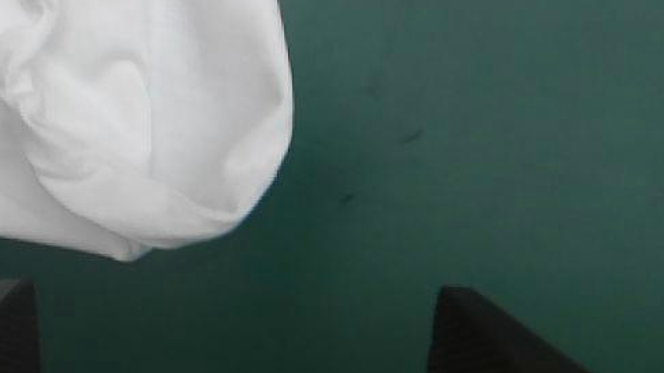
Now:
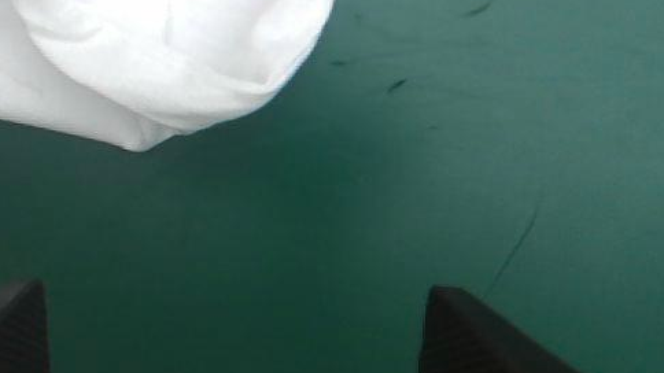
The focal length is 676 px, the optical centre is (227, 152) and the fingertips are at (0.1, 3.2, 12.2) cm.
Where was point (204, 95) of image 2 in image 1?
[184, 223]
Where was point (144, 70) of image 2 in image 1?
[133, 203]
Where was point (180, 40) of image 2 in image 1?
[163, 175]
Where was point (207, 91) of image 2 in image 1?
[186, 219]
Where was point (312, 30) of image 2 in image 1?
[273, 163]
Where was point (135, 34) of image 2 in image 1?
[125, 173]
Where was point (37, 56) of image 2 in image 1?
[42, 191]
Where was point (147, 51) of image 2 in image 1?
[135, 186]
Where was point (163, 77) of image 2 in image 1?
[149, 208]
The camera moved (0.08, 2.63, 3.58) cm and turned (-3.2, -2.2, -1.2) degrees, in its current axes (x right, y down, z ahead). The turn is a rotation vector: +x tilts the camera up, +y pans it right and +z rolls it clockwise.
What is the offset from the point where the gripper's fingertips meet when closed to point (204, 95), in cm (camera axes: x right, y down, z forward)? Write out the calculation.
Same point in image 1: (184, 223)
Lens distortion: small
Corrected for the turn = (184, 223) rotated by (3.2, 2.2, 1.2) degrees = (209, 184)
Disparity in y = 184 - 95 = 89 px
Pixels from centre = 184 - 152 = 32 px
Depth = (focal length · move down - pixels from centre · move ahead) / disparity = (676 · 2.63 - 32 · 3.58) / 89 = (1777.88 - 114.56) / 89 = 1663.32 / 89 = 18.7 cm
Right of the camera = (x - centre x) · depth / focal length = (204 - 227) · 18.7 / 676 = -0.6 cm
Down from the camera = (y - centre y) · depth / focal length = (95 - 152) · 18.7 / 676 = -1.6 cm
Offset = (right, down, depth) - fingertips = (-0.6, -1.6, 18.7) - (0.1, 3.2, 12.2) = (-0.7, -4.8, 6.5) cm
Is that point where the fingertips would close? no
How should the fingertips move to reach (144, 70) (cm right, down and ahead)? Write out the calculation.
Same point in image 1: (133, 203)
Lens distortion: small
Corrected for the turn = (133, 203) rotated by (3.2, 2.2, 1.2) degrees = (159, 163)
Disparity in y = 163 - 70 = 93 px
Pixels from centre = 163 - 152 = 11 px
Depth = (focal length · move down - pixels from centre · move ahead) / disparity = (676 · 2.63 - 11 · 3.58) / 93 = (1777.88 - 39.38) / 93 = 1738.5 / 93 = 18.7 cm
Right of the camera = (x - centre x) · depth / focal length = (144 - 227) · 18.7 / 676 = -2.3 cm
Down from the camera = (y - centre y) · depth / focal length = (70 - 152) · 18.7 / 676 = -2.3 cm
Offset = (right, down, depth) - fingertips = (-2.3, -2.3, 18.7) - (0.1, 3.2, 12.2) = (-2.4, -5.5, 6.5) cm
Is that point where the fingertips would close? no
